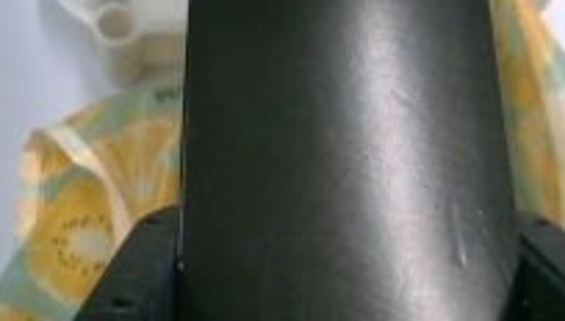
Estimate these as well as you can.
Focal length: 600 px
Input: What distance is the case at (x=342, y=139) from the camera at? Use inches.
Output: around 3.7 in
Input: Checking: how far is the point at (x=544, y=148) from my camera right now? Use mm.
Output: around 177 mm
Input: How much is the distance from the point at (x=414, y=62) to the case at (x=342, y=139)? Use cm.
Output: around 1.8 cm
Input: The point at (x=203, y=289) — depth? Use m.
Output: around 0.086 m
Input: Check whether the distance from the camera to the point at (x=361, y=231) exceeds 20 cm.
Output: no
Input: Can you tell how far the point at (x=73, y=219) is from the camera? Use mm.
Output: around 213 mm
